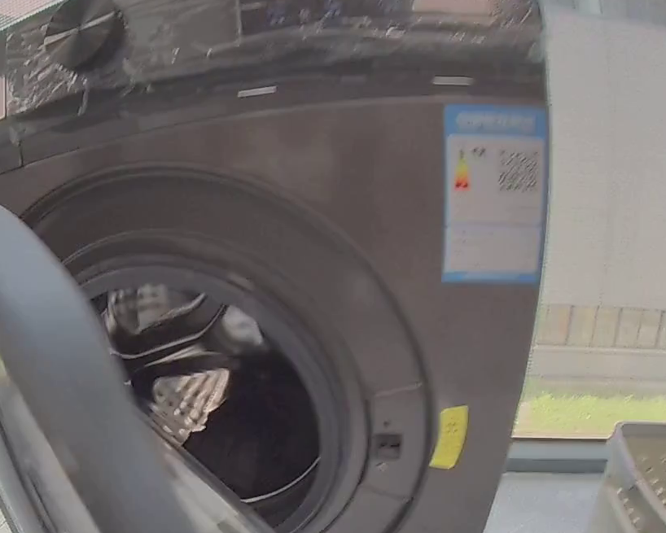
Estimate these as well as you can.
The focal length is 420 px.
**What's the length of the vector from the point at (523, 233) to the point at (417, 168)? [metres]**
0.079 meters

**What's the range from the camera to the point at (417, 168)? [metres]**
0.276 meters

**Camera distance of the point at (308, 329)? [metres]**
0.308 meters

